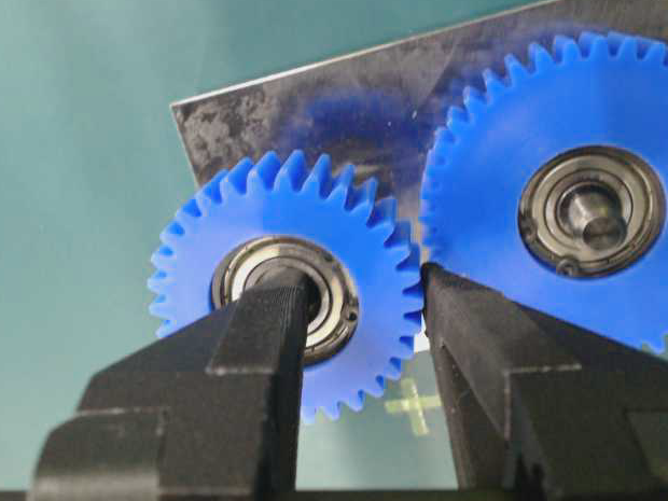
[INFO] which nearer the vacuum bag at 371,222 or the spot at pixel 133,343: vacuum bag not found
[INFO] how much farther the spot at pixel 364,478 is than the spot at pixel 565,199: 0.112 m
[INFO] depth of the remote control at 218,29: no remote control in view
